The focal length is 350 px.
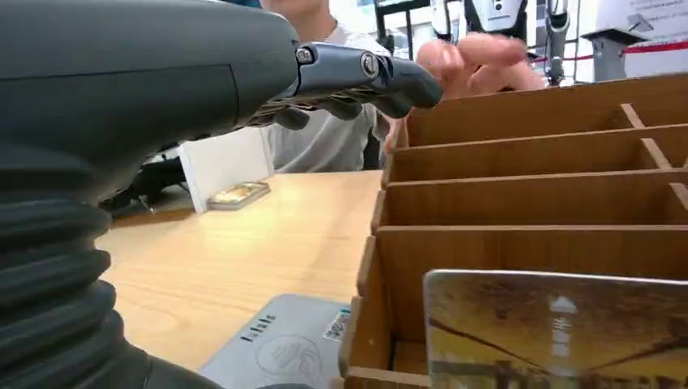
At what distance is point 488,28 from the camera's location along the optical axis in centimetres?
171.8

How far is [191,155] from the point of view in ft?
1.626

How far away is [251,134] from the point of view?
61.7 cm

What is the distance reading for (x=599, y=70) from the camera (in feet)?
9.080

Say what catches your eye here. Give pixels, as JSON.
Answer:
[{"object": "grey card", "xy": [279, 344]}, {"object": "yellowish card", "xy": [557, 333]}]
